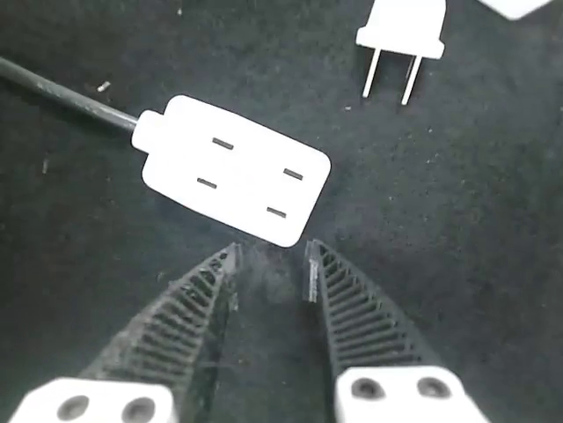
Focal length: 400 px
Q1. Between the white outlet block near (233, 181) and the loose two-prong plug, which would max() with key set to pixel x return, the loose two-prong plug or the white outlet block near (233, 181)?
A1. The loose two-prong plug

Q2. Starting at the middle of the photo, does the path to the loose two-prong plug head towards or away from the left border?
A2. Away from

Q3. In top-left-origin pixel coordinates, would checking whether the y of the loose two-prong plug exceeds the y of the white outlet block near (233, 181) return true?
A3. No

